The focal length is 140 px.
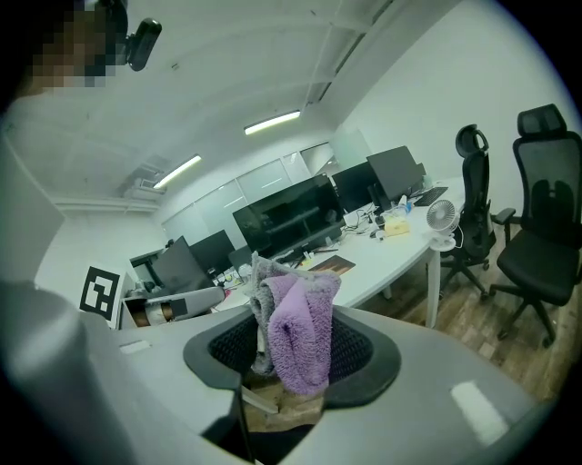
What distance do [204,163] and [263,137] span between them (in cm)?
167.4

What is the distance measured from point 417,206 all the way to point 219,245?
1.732 meters

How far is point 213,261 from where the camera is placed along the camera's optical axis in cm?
120.7

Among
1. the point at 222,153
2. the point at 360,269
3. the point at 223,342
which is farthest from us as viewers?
the point at 222,153

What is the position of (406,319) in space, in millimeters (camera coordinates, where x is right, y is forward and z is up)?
(918, 797, -670)

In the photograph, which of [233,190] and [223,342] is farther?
[233,190]

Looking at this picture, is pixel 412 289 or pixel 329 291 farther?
pixel 412 289

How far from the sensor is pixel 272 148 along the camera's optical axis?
3.191 metres

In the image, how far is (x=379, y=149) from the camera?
2.282 metres

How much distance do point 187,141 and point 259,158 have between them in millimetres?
1895

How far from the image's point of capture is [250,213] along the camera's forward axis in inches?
30.80

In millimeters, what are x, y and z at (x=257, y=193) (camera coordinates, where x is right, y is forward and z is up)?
(-821, 3320, 1036)

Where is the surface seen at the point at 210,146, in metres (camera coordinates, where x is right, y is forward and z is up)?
(-2.050, 2.877, 2.273)

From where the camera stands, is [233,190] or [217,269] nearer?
[217,269]

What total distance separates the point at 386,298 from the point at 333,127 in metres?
4.387

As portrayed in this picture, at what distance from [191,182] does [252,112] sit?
2361 millimetres

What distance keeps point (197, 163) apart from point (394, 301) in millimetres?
4587

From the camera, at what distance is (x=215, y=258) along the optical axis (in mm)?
1227

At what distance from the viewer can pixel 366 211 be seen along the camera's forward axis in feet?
3.997

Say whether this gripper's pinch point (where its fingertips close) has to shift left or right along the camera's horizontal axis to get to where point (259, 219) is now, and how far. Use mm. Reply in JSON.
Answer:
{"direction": "left", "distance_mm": 175}

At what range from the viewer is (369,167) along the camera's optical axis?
1.148 m

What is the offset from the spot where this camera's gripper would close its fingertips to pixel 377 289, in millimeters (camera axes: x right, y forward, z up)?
(311, 308, -136)

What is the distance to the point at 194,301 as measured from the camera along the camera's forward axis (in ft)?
0.456

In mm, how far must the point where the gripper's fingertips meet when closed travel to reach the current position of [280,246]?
728

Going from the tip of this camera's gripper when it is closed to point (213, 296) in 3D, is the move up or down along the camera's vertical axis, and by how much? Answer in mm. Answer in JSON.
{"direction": "down", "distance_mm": 30}

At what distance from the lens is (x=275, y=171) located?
3.310 m

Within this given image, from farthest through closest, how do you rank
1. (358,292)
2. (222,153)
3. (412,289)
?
(222,153), (412,289), (358,292)
